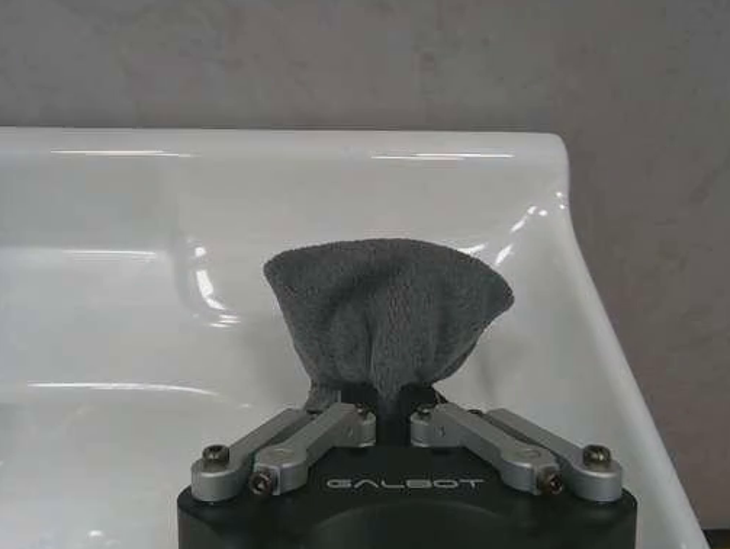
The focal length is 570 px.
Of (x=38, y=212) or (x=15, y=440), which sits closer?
(x=15, y=440)

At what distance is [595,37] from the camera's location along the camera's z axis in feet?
0.97

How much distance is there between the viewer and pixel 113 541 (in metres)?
0.25

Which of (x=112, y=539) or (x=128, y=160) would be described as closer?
(x=112, y=539)

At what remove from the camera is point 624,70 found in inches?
12.32

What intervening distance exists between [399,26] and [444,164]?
0.08 meters

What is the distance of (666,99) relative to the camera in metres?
0.33

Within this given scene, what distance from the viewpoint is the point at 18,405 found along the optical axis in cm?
28.0

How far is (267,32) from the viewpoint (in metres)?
0.28

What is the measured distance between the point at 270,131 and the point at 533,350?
0.18 m

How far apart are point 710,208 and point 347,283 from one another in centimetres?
33.0

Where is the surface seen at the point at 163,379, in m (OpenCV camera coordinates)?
(-0.106, 0.055, 0.295)

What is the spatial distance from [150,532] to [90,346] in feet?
0.34

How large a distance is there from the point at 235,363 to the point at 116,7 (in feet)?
0.61

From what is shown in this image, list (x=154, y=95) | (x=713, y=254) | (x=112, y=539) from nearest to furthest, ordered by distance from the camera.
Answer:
1. (x=112, y=539)
2. (x=154, y=95)
3. (x=713, y=254)

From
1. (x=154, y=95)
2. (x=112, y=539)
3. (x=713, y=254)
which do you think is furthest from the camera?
(x=713, y=254)

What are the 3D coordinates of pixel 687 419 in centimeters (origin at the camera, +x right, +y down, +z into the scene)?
(36.0, 16.1, 63.5)

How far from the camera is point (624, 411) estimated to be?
24.1 cm

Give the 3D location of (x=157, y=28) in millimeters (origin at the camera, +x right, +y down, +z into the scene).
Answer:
(-101, -120, 271)

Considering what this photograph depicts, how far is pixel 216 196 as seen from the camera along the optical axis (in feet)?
1.03

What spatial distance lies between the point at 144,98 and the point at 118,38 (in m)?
0.03

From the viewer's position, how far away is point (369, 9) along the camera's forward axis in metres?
0.28

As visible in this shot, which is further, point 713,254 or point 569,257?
point 713,254
